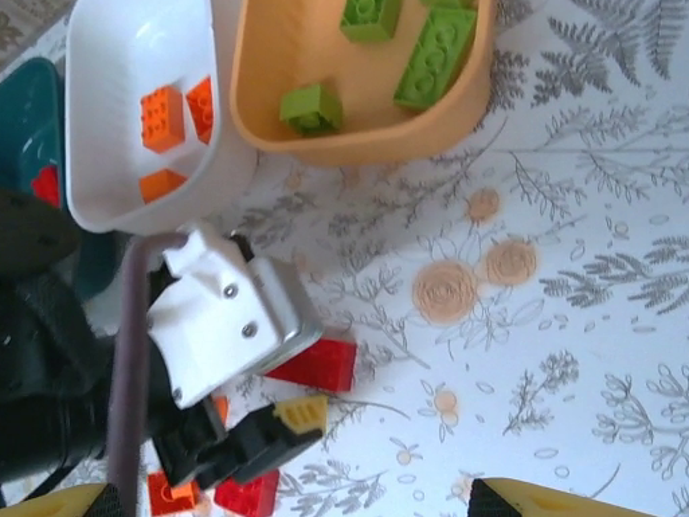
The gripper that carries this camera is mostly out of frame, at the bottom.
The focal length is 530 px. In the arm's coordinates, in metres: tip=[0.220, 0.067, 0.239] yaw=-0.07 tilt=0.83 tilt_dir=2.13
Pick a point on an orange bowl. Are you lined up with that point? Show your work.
Orange bowl: pixel (273, 63)
Where the gripper would land if it went straight down: (522, 439)
Offset right in the picture ≈ -0.131 m
Offset up in the picture ≈ 0.256 m
Picture right, in the arm's axes = (cos(yaw), sin(yaw)) = (cos(-0.07), sin(-0.07)) = (0.998, -0.070)
Picture up, in the arm's axes = (-sin(yaw), cos(yaw)) = (0.070, 0.998)
Move = offset right * picture right + offset up * picture up = -0.131 * (0.998, -0.070) + 0.256 * (0.070, 0.998) = (-0.113, 0.265) m
Target = tip + move = (0.220, 0.067) + (-0.113, 0.265) = (0.107, 0.332) m
Length of the move = sqrt((-0.113)^2 + 0.265^2) = 0.288 m
Lined up (within 0.02 m)? 0.288 >= 0.02, so no
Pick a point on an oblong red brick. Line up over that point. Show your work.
Oblong red brick: pixel (316, 365)
Where the gripper would land if it went straight down: (522, 439)
Offset right in the picture ≈ -0.115 m
Offset up in the picture ≈ 0.045 m
Picture right, in the arm's axes = (cos(yaw), sin(yaw)) = (cos(-0.07), sin(-0.07)) = (0.998, -0.070)
Picture up, in the arm's axes = (-sin(yaw), cos(yaw)) = (0.070, 0.998)
Move = offset right * picture right + offset up * picture up = -0.115 * (0.998, -0.070) + 0.045 * (0.070, 0.998) = (-0.112, 0.053) m
Target = tip + move = (0.220, 0.067) + (-0.112, 0.053) = (0.108, 0.120) m
Length of the move = sqrt((-0.112)^2 + 0.053^2) = 0.124 m
Lined up before the move (within 0.02 m)? 0.124 >= 0.02, so no
